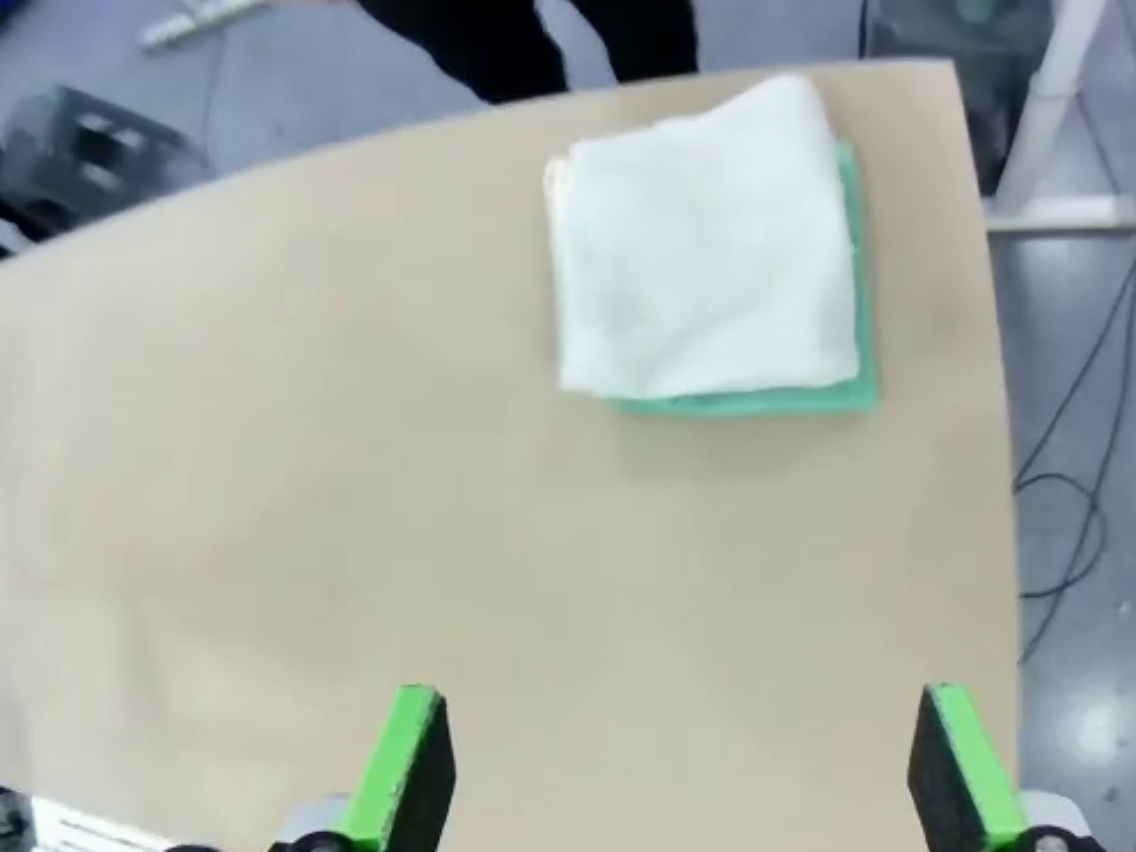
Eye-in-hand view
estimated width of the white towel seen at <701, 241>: 7.2 in
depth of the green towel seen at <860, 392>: 19.4 in
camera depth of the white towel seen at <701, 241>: 19.2 in
